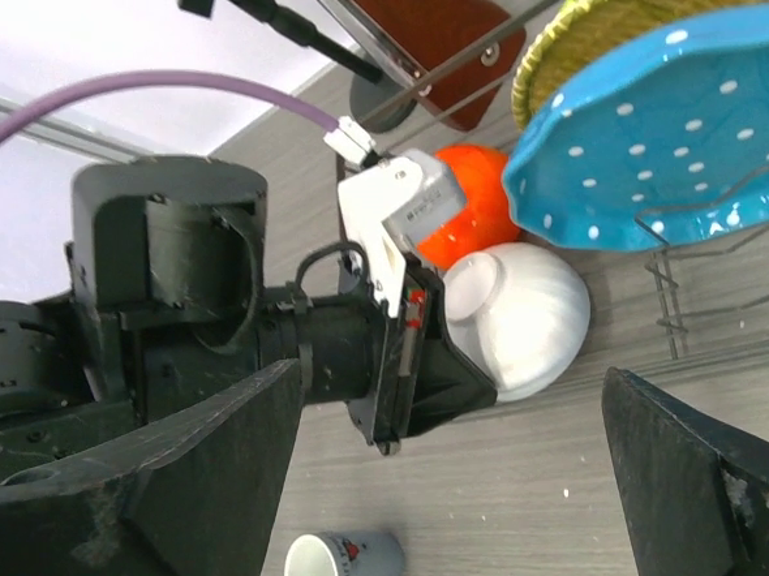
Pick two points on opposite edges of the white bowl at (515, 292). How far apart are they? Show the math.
Real size ≈ 10.2 cm
Opposite edges: (473, 253), (564, 371)
Apparent size = √((564 - 473)² + (371 - 253)²) = 149 px
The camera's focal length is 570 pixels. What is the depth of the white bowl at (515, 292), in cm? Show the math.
Distance from the camera = focal length × real size / apparent size = 570 × 10.2 / 149 = 39.0 cm
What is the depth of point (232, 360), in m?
0.253
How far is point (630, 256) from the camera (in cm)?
41.5
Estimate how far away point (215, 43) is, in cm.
67.7
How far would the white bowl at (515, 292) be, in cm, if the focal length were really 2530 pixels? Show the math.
Distance from the camera = focal length × real size / apparent size = 2530 × 10.2 / 149 = 173.2 cm
